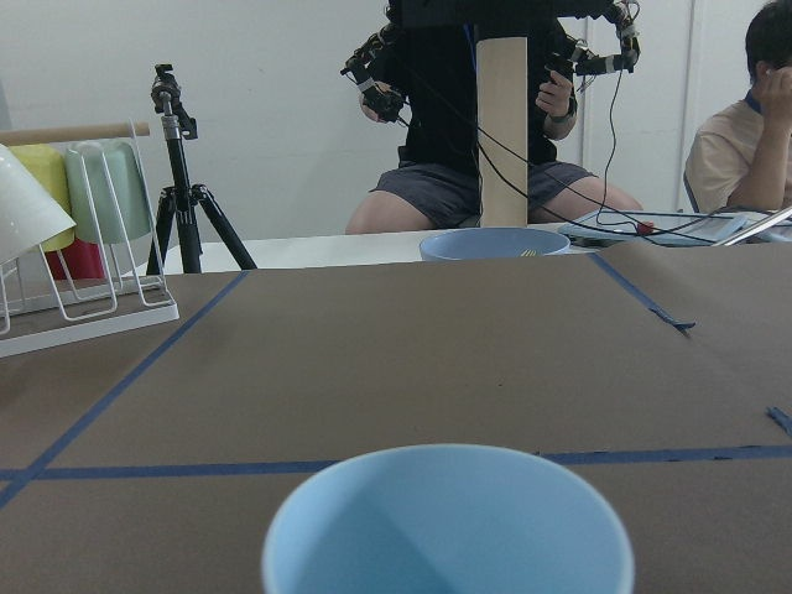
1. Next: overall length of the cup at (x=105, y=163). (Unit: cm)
My estimate is 9 centimeters.
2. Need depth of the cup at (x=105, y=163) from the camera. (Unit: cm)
51 centimeters from the camera.
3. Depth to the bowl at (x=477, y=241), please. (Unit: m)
The camera is 0.83 meters from the bowl at (x=477, y=241).
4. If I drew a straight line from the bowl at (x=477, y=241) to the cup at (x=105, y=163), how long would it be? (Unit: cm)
I get 50 centimeters.
